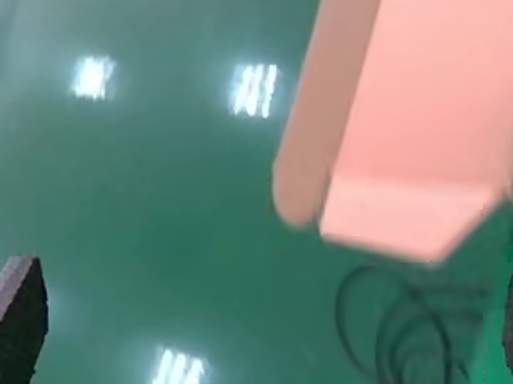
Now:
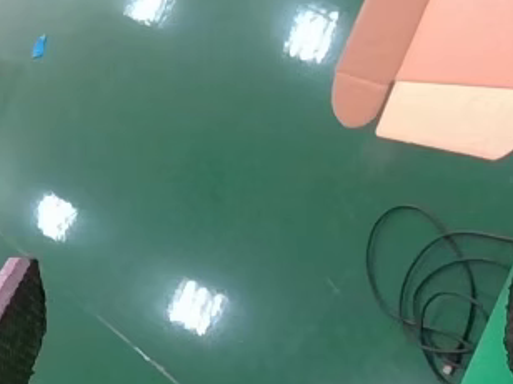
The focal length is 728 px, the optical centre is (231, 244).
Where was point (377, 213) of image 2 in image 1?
[339, 274]
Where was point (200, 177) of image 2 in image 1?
[161, 256]
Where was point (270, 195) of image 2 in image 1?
[232, 267]
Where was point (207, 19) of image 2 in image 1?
[147, 100]
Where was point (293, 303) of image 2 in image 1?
[270, 373]
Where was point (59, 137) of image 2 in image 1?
[15, 232]
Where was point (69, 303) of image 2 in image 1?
out of view
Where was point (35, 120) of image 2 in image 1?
out of view
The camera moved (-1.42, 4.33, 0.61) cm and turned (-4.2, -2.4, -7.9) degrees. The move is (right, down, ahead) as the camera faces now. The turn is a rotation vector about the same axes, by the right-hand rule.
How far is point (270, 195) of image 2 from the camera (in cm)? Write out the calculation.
In image 1: (232, 267)
Lens distortion: small
Without the rotation = (232, 267) rotated by (4.2, 2.4, 7.9) degrees = (263, 216)
Shift in y = 216 − 195 = 21 px
Pixels from centre = 216 − 244 = -28 px
Depth = (focal length × move down − pixels from centre × move ahead) / shift = (728 × 4.33 − (-28) × 0.61) / 21 = (3152.24 − (-17.08)) / 21 = 3169.32 / 21 = 150.9 cm
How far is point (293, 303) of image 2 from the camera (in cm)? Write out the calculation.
In image 1: (270, 373)
Lens distortion: small
Without the rotation = (270, 373) rotated by (4.2, 2.4, 7.9) degrees = (286, 325)
Shift in y = 325 − 303 = 22 px
Pixels from centre = 325 − 244 = 81 px
Depth = (focal length × move down − pixels from centre × move ahead) / shift = (728 × 4.33 − 81 × 0.61) / 22 = (3152.24 − 49.41) / 22 = 3102.83 / 22 = 141.0 cm
